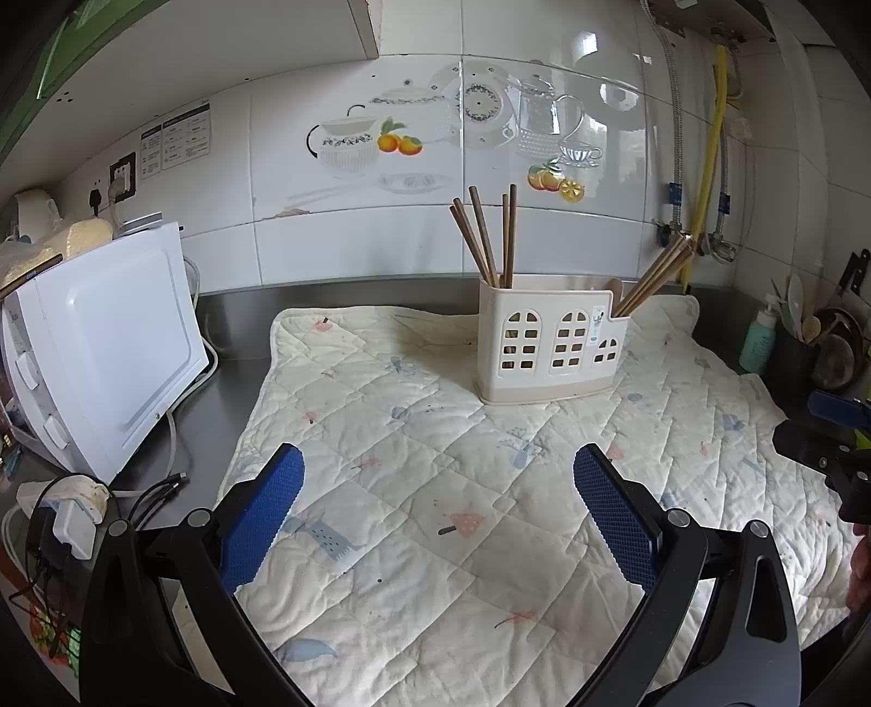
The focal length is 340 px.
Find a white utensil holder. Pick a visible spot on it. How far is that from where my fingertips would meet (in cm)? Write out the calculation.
Where the fingertips would meet: pixel (438, 439), depth ≈ 13.1 cm
White utensil holder: pixel (549, 335), depth ≈ 36.0 cm
Forward = object depth - fingertip depth = 36.0 - 13.1 = 22.9 cm
Right of the fingertips ≈ 12.2 cm
Down from the fingertips ≈ -5.3 cm
Straight-line distance = sqrt(forward^2 + right^2 + down^2) = sqrt(22.9^2 + 12.2^2 + (-5.3)^2) = 26.5 cm
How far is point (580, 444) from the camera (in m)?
0.33
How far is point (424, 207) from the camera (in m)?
0.47
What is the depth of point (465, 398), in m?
0.41
